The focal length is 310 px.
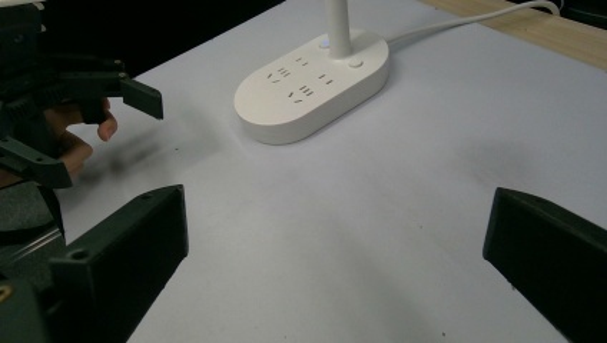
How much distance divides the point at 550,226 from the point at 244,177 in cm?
25.9

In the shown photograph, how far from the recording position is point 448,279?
0.213 metres

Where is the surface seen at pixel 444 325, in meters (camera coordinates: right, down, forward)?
(0.091, 0.099, 0.198)

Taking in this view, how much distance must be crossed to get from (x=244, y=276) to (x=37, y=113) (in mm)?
210

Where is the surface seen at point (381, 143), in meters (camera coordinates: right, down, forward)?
(0.074, -0.026, 0.294)

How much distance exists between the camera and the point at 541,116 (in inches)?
10.86

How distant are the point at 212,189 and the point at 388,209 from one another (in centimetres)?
16.5

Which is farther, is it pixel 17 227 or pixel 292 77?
pixel 17 227

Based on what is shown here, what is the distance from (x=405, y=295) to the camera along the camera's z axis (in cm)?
21.3

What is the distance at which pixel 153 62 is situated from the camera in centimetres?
50.4

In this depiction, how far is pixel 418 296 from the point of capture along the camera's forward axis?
21.1 centimetres

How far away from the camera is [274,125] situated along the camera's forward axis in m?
0.294

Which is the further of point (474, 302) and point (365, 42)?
point (365, 42)

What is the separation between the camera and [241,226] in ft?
0.891

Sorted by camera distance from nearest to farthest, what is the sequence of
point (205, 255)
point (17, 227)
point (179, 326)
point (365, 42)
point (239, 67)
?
point (179, 326), point (205, 255), point (365, 42), point (239, 67), point (17, 227)

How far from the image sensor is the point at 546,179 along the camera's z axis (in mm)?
241

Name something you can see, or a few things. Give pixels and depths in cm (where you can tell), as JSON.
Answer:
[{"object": "white cable", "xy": [467, 20]}, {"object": "worktop", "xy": [401, 186], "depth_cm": 26.3}]

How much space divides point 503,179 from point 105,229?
27.3 centimetres
